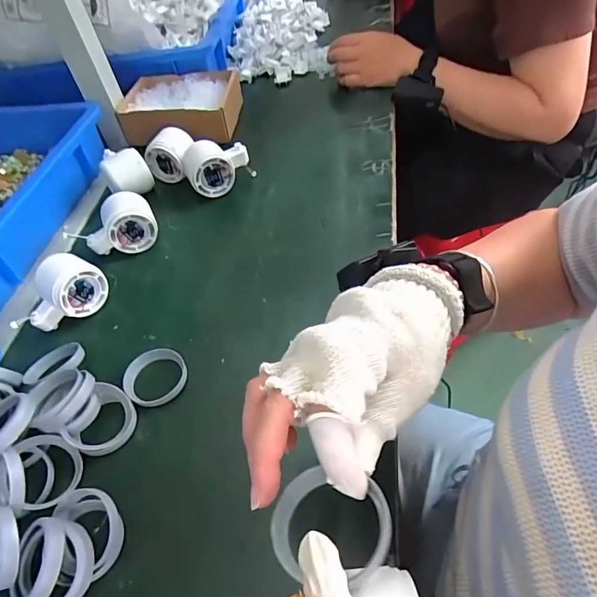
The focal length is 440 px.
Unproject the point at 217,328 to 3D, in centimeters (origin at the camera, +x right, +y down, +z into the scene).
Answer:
(-8.3, 3.1, 44.8)

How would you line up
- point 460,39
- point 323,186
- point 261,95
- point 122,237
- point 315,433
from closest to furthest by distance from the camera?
1. point 315,433
2. point 122,237
3. point 323,186
4. point 460,39
5. point 261,95

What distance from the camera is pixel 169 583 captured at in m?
0.308

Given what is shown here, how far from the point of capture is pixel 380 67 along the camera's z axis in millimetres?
734

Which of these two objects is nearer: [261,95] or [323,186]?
[323,186]

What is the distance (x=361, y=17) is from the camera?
1.071 m

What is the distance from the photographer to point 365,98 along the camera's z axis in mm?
740

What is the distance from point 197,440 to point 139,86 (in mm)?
635

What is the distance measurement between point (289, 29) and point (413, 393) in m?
0.939

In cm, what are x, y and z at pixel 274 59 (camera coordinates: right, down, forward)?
(-4.6, -44.8, 86.8)

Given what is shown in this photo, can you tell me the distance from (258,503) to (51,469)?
249 millimetres

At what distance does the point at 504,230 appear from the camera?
358 mm

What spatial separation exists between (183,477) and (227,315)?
0.545 feet

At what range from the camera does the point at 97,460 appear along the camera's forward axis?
37.0 centimetres

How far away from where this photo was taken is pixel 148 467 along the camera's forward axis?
0.362m

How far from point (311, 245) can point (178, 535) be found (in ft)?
1.071

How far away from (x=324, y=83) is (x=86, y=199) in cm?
46.0

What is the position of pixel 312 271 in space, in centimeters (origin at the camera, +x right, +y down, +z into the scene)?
(1.5, -2.9, 49.3)

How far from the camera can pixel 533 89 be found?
0.676 meters

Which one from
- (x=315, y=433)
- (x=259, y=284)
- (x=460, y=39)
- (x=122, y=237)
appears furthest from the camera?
(x=460, y=39)

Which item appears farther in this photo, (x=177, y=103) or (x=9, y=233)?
(x=177, y=103)

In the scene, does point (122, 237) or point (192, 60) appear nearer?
point (122, 237)

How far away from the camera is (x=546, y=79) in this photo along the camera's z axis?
0.665 m
